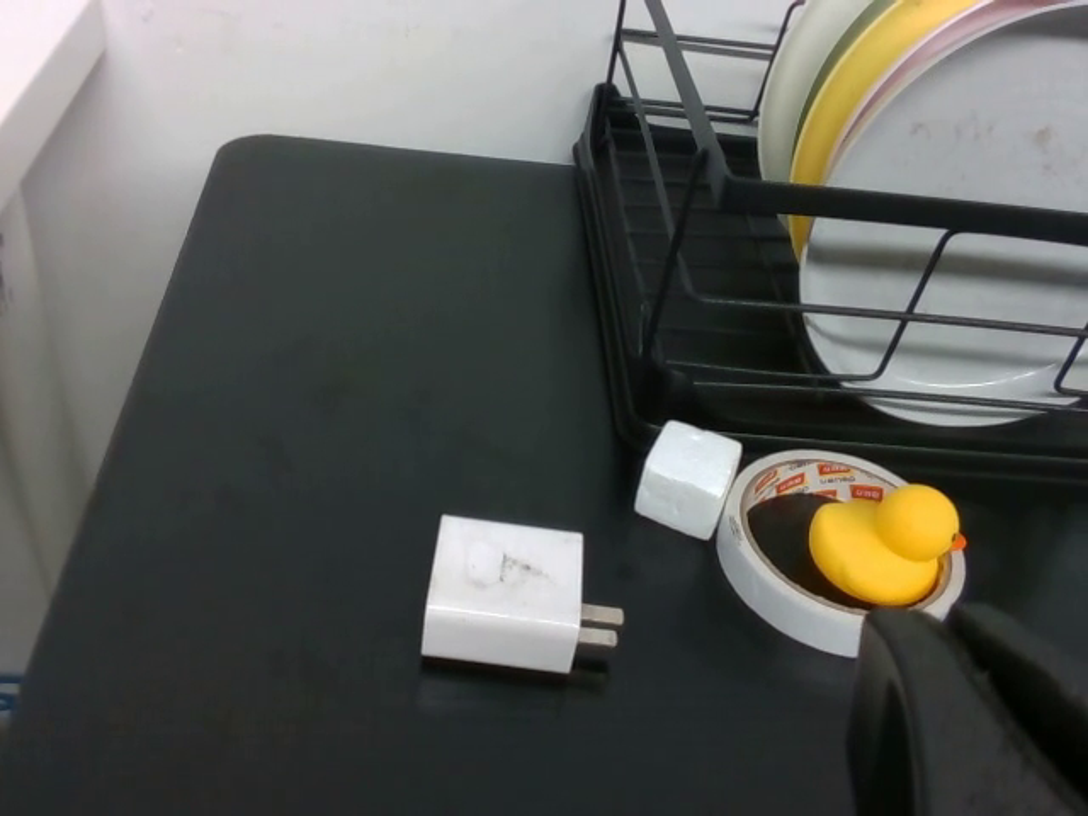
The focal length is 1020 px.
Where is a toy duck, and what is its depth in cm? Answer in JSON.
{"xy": [878, 551], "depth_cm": 39.7}
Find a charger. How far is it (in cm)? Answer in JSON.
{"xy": [504, 595], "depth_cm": 35.1}
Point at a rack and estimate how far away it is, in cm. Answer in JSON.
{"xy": [682, 352], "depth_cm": 52.2}
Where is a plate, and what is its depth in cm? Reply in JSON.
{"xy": [988, 126], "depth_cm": 44.7}
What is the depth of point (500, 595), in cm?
35.1
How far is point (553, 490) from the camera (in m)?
0.441
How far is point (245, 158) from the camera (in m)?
0.641
